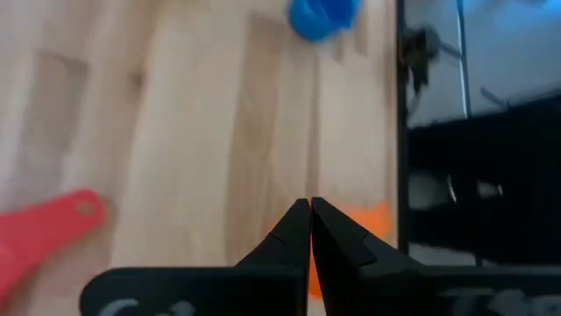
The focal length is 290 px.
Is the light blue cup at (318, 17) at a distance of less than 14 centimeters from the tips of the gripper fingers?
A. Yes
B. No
B

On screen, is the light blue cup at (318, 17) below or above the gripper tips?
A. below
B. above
B

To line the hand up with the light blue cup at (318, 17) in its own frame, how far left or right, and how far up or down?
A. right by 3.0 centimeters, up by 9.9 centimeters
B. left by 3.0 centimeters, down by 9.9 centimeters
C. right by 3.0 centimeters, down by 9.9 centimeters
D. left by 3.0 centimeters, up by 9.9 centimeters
A

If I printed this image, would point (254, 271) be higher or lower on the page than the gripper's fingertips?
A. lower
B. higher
A

